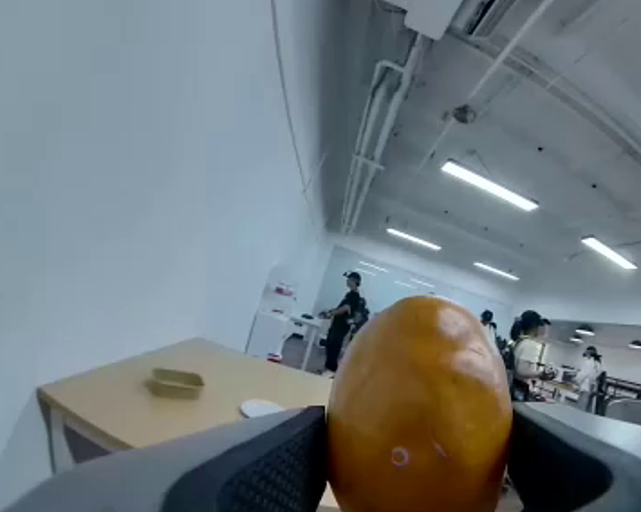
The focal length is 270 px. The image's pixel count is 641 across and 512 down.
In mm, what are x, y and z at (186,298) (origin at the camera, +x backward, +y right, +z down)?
(-1235, -603, 179)

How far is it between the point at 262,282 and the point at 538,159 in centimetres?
329.5

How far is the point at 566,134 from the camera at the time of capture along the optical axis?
1883 mm

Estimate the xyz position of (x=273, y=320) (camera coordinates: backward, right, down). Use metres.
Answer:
(-2.524, -0.439, 0.575)

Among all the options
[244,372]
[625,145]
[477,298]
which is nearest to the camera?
[244,372]

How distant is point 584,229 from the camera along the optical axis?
2954mm

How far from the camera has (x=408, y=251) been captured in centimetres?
521.3

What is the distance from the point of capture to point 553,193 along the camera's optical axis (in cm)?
276.2

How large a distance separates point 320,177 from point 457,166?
157.0 centimetres

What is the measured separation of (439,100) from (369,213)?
308.4 cm

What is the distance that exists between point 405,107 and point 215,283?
274.9cm

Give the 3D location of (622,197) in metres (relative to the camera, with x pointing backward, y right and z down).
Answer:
(-1.984, 3.573, -0.841)

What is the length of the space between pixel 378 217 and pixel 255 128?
438.4 centimetres

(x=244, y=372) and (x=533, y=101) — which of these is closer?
(x=244, y=372)

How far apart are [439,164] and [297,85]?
9.330ft

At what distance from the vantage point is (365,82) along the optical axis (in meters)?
2.51

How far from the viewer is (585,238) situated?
7.352 ft

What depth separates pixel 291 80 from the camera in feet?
4.52

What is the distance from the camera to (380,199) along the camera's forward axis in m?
5.46

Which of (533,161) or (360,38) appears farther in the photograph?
(533,161)

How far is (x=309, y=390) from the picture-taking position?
1162 mm

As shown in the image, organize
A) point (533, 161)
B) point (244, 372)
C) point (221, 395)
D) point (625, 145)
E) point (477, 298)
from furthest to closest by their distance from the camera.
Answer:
point (477, 298), point (533, 161), point (625, 145), point (244, 372), point (221, 395)

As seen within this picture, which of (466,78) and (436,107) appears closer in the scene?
(466,78)
